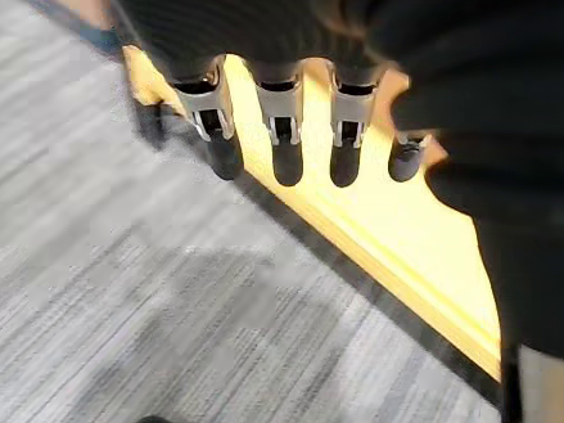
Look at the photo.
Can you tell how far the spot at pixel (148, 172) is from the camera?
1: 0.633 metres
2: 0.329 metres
1
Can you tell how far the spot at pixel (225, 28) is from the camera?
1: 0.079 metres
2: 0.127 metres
1
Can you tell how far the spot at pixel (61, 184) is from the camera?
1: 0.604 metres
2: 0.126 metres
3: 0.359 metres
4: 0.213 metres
1
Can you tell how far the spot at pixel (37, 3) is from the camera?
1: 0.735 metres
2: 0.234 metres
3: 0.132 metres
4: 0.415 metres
1
